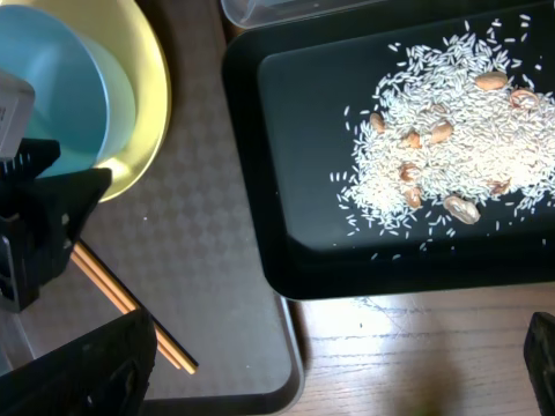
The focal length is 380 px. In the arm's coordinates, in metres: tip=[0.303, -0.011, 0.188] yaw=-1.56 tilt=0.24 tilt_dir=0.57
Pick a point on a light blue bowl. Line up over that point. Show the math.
Light blue bowl: pixel (21, 41)
Spot straight below the gripper: (370, 195)
Gap right in the picture ≈ -0.250 m
Gap up in the picture ≈ 0.111 m
Picture right, in the arm's axes = (cos(yaw), sin(yaw)) = (cos(-1.56), sin(-1.56)) = (0.011, -1.000)
Picture up, in the arm's axes = (-sin(yaw), cos(yaw)) = (1.000, 0.011)
Move = gap right × picture right + gap up × picture up = -0.250 × (0.011, -1.000) + 0.111 × (1.000, 0.011) = (0.108, 0.251) m
Goal = tip + move = (0.303, -0.011) + (0.108, 0.251) = (0.411, 0.240) m
Distance to move = √(0.108² + 0.251²) = 0.273 m
Lined up already (within 0.02 m)? 0.273 ≥ 0.02, so no
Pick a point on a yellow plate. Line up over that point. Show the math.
Yellow plate: pixel (109, 21)
Spot straight below the gripper: (370, 195)
Gap right in the picture ≈ -0.199 m
Gap up in the picture ≈ 0.128 m
Picture right, in the arm's axes = (cos(yaw), sin(yaw)) = (cos(-1.56), sin(-1.56)) = (0.011, -1.000)
Picture up, in the arm's axes = (-sin(yaw), cos(yaw)) = (1.000, 0.011)
Move = gap right × picture right + gap up × picture up = -0.199 × (0.011, -1.000) + 0.128 × (1.000, 0.011) = (0.126, 0.200) m
Goal = tip + move = (0.303, -0.011) + (0.126, 0.200) = (0.429, 0.189) m
Distance to move = √(0.126² + 0.200²) = 0.236 m
Lined up already (within 0.02 m)? 0.236 ≥ 0.02, so no
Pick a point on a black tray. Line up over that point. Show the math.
Black tray: pixel (306, 67)
Spot straight below the gripper: (370, 195)
Gap right in the picture ≈ -0.048 m
Gap up in the picture ≈ 0.093 m
Picture right, in the arm's axes = (cos(yaw), sin(yaw)) = (cos(-1.56), sin(-1.56)) = (0.011, -1.000)
Picture up, in the arm's axes = (-sin(yaw), cos(yaw)) = (1.000, 0.011)
Move = gap right × picture right + gap up × picture up = -0.048 × (0.011, -1.000) + 0.093 × (1.000, 0.011) = (0.092, 0.049) m
Goal = tip + move = (0.303, -0.011) + (0.092, 0.049) = (0.395, 0.038) m
Distance to move = √(0.092² + 0.049²) = 0.104 m
Lined up already (within 0.02 m)? 0.104 ≥ 0.02, so no
